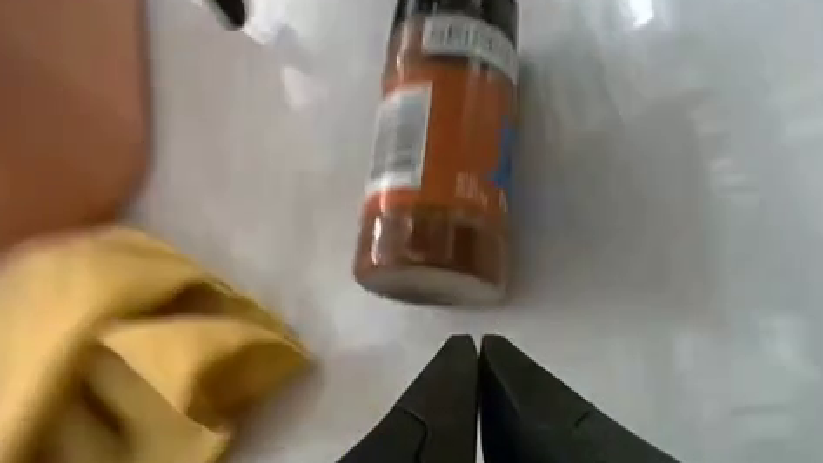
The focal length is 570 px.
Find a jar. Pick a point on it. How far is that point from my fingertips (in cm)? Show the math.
Where the fingertips would meet: pixel (480, 364), depth ≈ 11.0 cm
Jar: pixel (439, 145), depth ≈ 15.9 cm
Forward = object depth − fingertip depth = 15.9 − 11.0 = 4.9 cm
Right of the fingertips ≈ -0.7 cm
Down from the fingertips ≈ -5.3 cm
Total distance = √(forward² + right² + down²) = √(4.9² + (-0.7)² + (-5.3)²) = 7.3 cm
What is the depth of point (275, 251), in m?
0.242
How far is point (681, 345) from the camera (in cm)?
15.0
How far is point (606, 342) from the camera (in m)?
0.160
